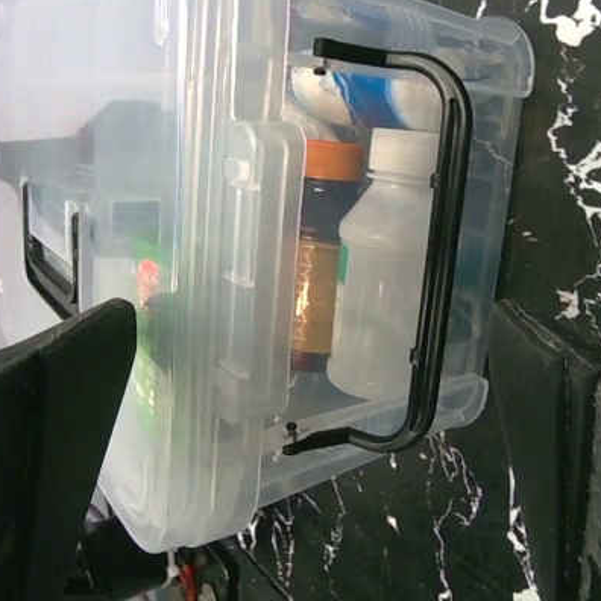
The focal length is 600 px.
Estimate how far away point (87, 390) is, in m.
0.116
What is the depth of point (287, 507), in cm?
35.1
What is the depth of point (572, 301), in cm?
20.1
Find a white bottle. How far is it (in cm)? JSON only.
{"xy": [398, 149], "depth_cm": 19.0}
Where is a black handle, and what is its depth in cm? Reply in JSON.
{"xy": [449, 179], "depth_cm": 16.0}
